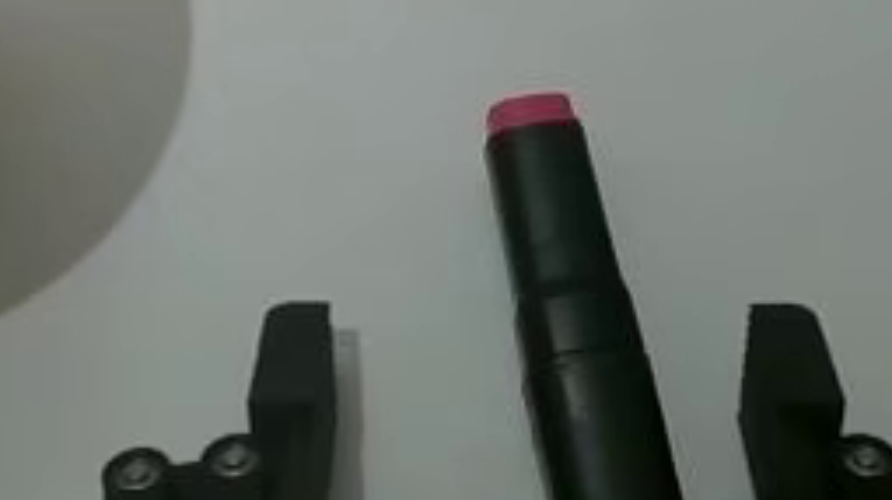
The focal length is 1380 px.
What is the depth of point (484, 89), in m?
0.205
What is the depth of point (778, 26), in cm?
21.2
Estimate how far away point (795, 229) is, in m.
0.196
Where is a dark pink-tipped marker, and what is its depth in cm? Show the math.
Pixel: (557, 246)
Opposite edges: (525, 395), (648, 365)
Apparent size = √((648 − 525)² + (395 − 365)²) = 127 px
Actual size ≈ 1.6 cm
Depth = focal length × actual size ÷ apparent size = 1380 × 1.6 ÷ 127 = 17.4 cm
